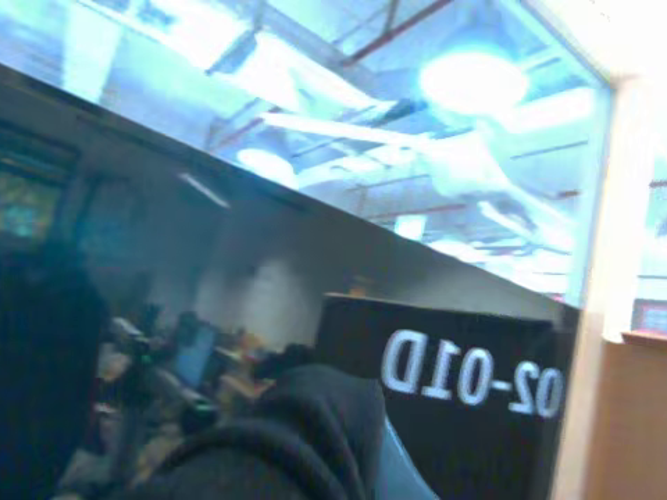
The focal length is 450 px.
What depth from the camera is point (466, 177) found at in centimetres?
69.6

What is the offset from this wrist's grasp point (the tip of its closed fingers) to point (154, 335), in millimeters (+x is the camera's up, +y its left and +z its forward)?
(-54, 184, 370)

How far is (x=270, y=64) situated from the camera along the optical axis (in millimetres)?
532

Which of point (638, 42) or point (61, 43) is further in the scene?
point (638, 42)

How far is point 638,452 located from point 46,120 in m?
0.938

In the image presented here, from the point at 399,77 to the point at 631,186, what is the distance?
528mm

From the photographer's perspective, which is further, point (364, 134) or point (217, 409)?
point (364, 134)

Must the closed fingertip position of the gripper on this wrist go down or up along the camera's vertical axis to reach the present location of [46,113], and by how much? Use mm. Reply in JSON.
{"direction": "up", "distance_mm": 160}

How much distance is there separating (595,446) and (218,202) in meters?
0.761

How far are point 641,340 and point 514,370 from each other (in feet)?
0.765

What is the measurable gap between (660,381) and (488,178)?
0.439 metres

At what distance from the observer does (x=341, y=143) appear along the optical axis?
0.581 meters

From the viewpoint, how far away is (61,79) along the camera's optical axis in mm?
423

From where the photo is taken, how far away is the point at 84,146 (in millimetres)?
432

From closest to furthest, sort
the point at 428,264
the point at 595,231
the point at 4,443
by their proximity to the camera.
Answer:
1. the point at 4,443
2. the point at 428,264
3. the point at 595,231

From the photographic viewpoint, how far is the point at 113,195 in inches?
17.51

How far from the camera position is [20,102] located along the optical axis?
40.8 centimetres

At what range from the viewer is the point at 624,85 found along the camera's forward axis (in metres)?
0.880

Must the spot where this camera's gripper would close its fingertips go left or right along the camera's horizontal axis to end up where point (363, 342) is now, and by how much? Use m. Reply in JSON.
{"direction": "right", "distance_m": 0.038}

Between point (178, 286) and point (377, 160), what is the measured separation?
30.4 cm

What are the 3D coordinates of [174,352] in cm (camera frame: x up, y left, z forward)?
(-10.7, 16.6, 47.6)

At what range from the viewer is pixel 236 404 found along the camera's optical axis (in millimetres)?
509

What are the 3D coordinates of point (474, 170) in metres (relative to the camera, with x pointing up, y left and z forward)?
(0.126, -0.223, 0.706)

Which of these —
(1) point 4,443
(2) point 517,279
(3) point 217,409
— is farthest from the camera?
(2) point 517,279

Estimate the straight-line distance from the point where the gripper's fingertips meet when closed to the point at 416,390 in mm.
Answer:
578

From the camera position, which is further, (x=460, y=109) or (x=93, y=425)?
(x=460, y=109)

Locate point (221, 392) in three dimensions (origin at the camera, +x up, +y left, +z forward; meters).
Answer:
(-0.157, 0.123, 0.500)
